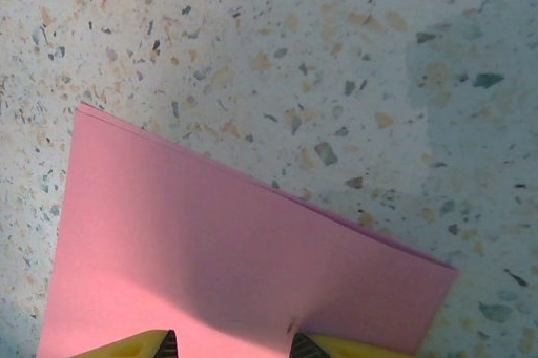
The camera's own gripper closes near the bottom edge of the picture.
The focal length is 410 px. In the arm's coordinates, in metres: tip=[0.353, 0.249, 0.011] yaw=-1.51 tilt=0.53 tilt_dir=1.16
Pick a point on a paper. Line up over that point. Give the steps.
Paper: pixel (178, 243)
Where the gripper would land: (250, 339)
Error right in the image ≈ -0.020 m
Error up in the image ≈ 0.021 m
Image right, in the arm's axes = (cos(yaw), sin(yaw)) = (cos(-1.51), sin(-1.51)) = (0.061, -0.998)
Image up, in the arm's axes = (-sin(yaw), cos(yaw)) = (0.998, 0.061)
Move = error right · image right + error up · image up = -0.020 · (0.061, -0.998) + 0.021 · (0.998, 0.061) = (0.020, 0.021) m
Goal = tip + move = (0.353, 0.249) + (0.020, 0.021) = (0.373, 0.270) m
Distance to move = √(0.020² + 0.021²) = 0.029 m
Lined up to begin with (within 0.02 m)? 0.029 ≥ 0.02, so no
